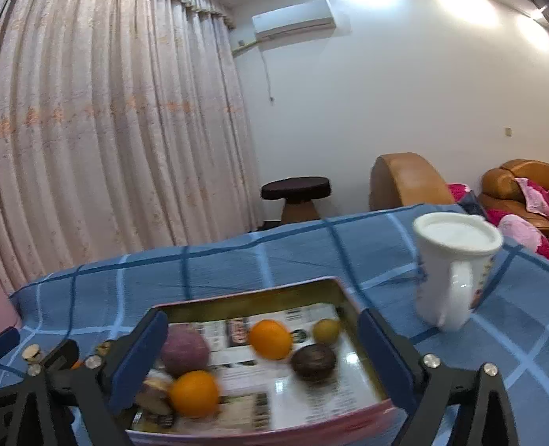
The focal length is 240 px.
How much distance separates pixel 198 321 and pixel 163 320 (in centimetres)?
15.2

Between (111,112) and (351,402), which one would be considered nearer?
(351,402)

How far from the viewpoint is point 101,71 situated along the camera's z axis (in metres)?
0.887

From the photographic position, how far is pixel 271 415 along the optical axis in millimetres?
137

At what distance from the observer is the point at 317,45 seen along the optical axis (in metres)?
1.921

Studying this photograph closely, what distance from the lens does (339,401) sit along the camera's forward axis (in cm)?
14.1

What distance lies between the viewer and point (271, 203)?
8.745ft

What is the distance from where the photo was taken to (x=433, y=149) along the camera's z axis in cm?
195.1

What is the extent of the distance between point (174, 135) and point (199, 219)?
2.098 feet

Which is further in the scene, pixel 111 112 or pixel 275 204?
pixel 275 204

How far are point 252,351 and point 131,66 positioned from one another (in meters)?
1.603

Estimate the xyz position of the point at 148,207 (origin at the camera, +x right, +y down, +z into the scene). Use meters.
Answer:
(-0.720, -0.102, 1.257)

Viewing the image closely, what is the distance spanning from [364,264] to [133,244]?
128.7 centimetres

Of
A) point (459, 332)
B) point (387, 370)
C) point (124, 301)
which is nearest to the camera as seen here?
point (387, 370)

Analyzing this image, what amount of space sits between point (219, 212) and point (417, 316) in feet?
6.250

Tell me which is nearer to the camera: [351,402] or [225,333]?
[351,402]

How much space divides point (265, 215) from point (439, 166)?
6.547ft

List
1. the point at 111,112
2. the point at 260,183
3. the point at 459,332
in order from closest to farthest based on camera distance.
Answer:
the point at 459,332 → the point at 111,112 → the point at 260,183

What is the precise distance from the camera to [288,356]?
0.641ft

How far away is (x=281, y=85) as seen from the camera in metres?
2.206

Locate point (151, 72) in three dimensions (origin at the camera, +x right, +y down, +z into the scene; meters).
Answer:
(-0.769, -1.001, 1.200)

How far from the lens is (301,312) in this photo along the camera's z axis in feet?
0.802

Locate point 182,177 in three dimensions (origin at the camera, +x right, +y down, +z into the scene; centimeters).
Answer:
(-62.9, -32.3, 157.5)
